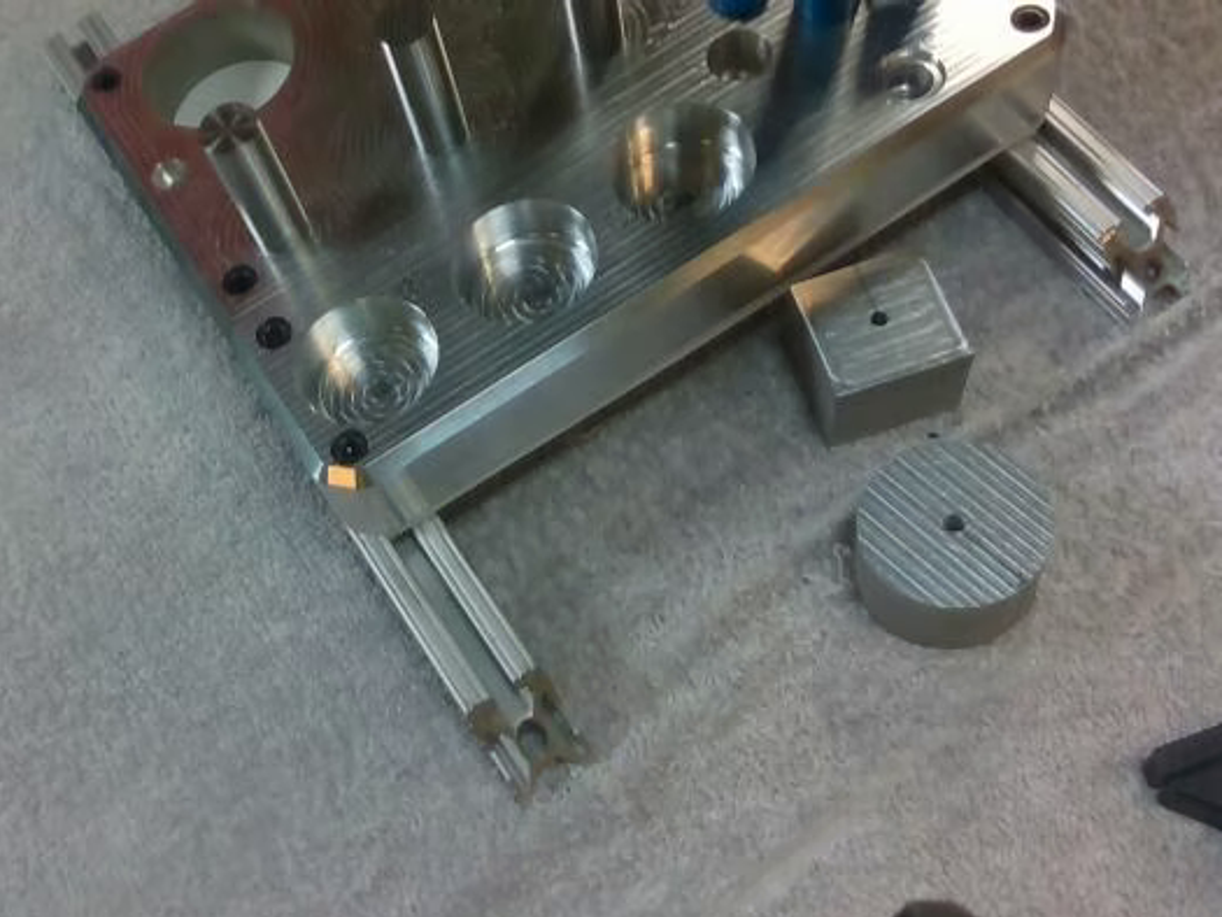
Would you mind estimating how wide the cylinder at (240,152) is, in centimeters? Approx. 1.7 centimeters
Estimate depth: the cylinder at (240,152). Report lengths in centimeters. Approx. 37.6 centimeters
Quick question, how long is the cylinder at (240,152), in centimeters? Approx. 4.4 centimeters
